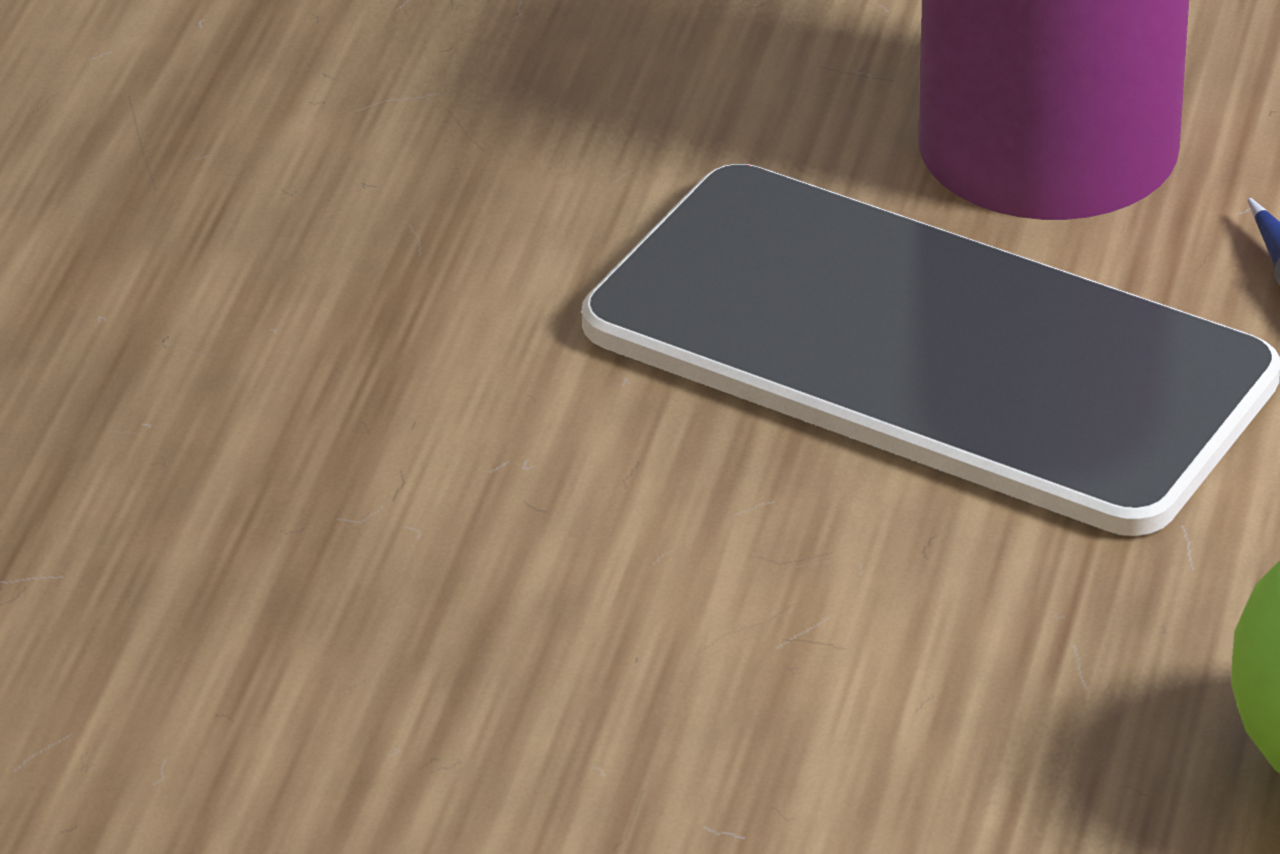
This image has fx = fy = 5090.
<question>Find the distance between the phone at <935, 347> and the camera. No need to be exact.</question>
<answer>1.2 m</answer>
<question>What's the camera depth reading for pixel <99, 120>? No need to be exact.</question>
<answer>1.3 m</answer>
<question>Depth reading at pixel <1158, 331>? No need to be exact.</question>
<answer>1.2 m</answer>
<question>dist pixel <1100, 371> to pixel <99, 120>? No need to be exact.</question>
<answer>0.3 m</answer>
